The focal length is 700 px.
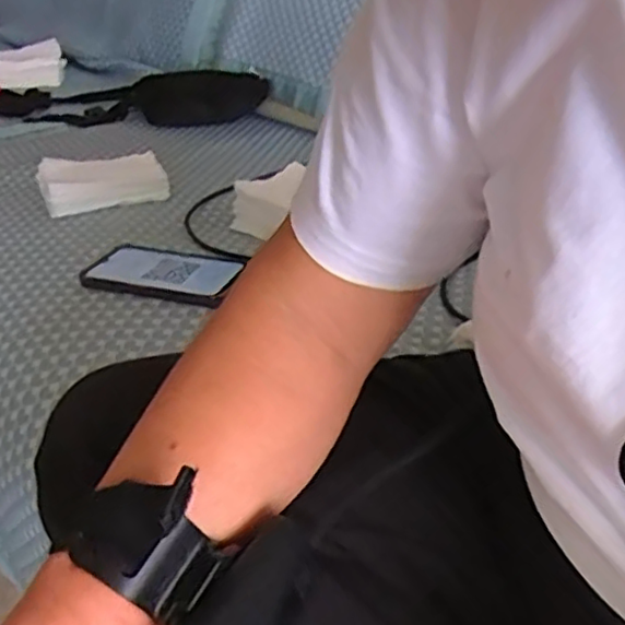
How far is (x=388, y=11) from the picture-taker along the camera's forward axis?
0.819 ft

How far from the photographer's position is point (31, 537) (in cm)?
55.4

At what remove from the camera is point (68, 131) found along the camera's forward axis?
47.52 inches

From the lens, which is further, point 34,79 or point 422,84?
point 34,79

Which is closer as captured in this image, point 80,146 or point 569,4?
point 569,4

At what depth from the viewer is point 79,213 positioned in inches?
33.19

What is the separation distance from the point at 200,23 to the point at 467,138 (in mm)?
1183

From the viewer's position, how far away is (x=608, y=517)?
8.64 inches

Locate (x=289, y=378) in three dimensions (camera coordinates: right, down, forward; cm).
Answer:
(-1.0, 2.9, 30.6)

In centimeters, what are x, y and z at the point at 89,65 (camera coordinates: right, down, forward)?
(-48.4, -53.6, 150.1)

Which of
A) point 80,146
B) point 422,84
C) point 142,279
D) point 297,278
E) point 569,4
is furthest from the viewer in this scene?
point 80,146

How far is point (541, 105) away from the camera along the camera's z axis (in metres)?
0.217

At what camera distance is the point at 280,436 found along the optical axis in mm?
301

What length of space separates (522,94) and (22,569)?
565 millimetres

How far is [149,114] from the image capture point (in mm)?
1139

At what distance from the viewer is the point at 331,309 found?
31.2cm

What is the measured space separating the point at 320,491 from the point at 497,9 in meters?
0.210

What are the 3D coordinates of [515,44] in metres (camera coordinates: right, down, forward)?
(0.060, -0.079, 0.207)

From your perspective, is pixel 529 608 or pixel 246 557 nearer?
pixel 246 557

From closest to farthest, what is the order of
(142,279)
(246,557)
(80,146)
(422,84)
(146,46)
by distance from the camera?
(422,84) → (246,557) → (142,279) → (80,146) → (146,46)

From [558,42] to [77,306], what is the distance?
1.808 feet

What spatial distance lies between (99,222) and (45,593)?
63.3 centimetres

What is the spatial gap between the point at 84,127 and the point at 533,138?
3.725ft
